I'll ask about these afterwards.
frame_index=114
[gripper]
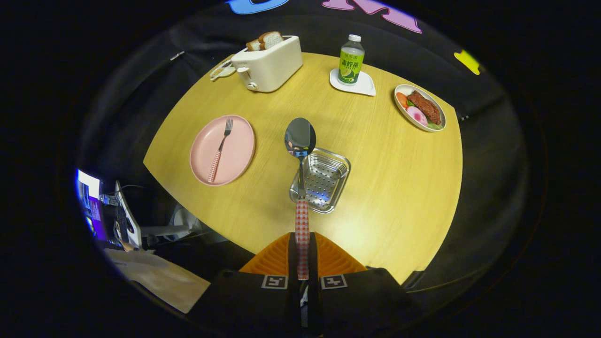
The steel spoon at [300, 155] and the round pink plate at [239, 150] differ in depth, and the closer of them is the steel spoon.
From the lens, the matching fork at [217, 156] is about 35 cm away.
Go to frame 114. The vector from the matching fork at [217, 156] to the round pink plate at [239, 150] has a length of 6 cm.
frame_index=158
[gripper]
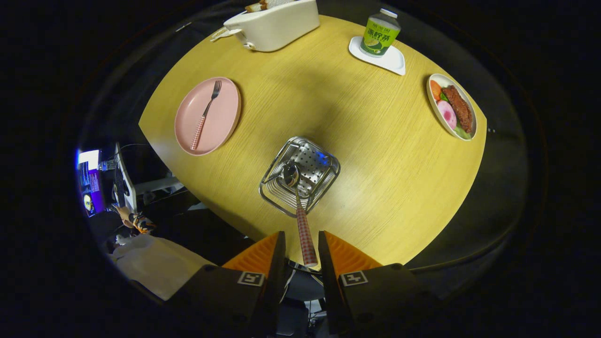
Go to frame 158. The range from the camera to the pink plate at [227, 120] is 27 cm.
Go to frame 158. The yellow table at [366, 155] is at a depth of 27 cm.
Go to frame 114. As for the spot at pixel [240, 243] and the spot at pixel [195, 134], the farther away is the spot at pixel [195, 134].
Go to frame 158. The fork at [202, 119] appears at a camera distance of 28 cm.
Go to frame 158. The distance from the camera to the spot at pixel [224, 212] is 31 cm.
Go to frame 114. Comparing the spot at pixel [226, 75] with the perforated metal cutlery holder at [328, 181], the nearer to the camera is the perforated metal cutlery holder at [328, 181].
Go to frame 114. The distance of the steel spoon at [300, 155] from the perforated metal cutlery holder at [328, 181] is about 15 cm.
